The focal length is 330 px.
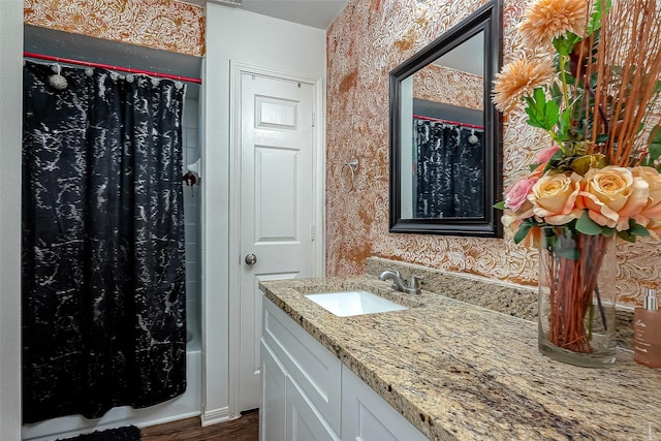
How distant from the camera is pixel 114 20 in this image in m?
1.83

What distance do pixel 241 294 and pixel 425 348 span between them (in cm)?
154

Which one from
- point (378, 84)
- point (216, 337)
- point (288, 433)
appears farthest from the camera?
point (216, 337)

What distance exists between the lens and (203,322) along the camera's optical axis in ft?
6.45

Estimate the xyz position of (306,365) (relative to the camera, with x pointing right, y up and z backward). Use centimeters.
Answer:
(-7, -42, -96)

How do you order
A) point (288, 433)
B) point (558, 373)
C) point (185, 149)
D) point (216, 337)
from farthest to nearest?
point (185, 149), point (216, 337), point (288, 433), point (558, 373)

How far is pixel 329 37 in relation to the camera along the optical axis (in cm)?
222

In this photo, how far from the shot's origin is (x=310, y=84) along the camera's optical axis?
7.30 feet

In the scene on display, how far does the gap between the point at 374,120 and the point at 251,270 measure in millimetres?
1153

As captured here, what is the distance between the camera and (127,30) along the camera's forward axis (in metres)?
1.85

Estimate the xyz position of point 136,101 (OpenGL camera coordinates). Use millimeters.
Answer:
(-1140, 699, -1954)

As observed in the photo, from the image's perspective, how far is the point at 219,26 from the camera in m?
1.98

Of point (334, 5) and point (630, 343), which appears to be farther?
point (334, 5)

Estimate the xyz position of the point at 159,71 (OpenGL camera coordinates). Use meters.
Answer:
(-1.14, 0.99, -2.22)

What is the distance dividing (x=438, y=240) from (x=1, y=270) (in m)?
1.50

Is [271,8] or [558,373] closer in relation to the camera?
[558,373]

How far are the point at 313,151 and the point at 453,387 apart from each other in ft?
6.13

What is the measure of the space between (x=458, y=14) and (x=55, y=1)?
2005 mm

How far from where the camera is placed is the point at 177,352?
200 cm

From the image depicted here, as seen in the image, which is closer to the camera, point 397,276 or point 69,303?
point 397,276

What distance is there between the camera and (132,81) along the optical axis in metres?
1.95

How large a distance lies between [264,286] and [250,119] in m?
1.16

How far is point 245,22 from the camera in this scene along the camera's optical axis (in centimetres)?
204
